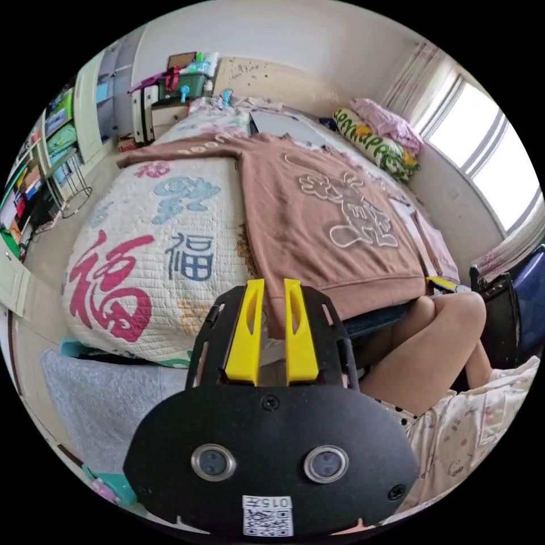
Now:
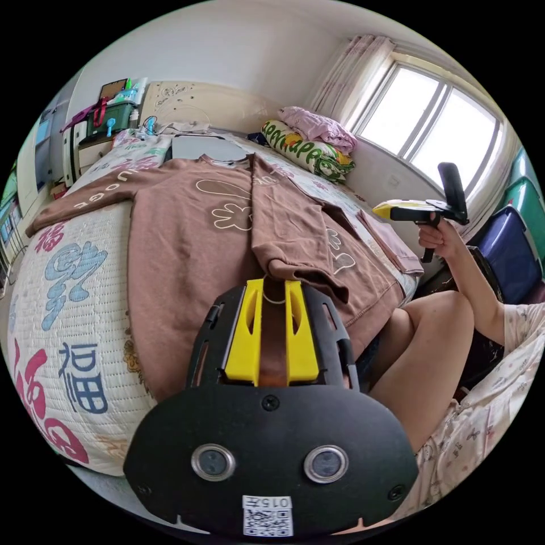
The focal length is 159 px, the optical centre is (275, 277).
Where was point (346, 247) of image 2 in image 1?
[394, 232]
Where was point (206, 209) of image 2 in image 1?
[295, 177]
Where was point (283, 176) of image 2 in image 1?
[353, 166]
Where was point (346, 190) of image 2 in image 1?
[407, 190]
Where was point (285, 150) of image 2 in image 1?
[355, 140]
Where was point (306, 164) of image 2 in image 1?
[373, 157]
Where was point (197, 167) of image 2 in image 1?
[283, 143]
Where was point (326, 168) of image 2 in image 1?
[391, 165]
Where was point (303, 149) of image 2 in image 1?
[372, 142]
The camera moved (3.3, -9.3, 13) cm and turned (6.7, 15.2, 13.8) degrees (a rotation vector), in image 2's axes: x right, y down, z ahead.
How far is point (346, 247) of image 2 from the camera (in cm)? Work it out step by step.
In image 1: (394, 232)
Lens distortion: too large to triangulate
Depth ≈ 45.2 cm
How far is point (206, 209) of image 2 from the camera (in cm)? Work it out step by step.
In image 1: (295, 177)
Lens distortion: too large to triangulate
Depth ≈ 32.6 cm
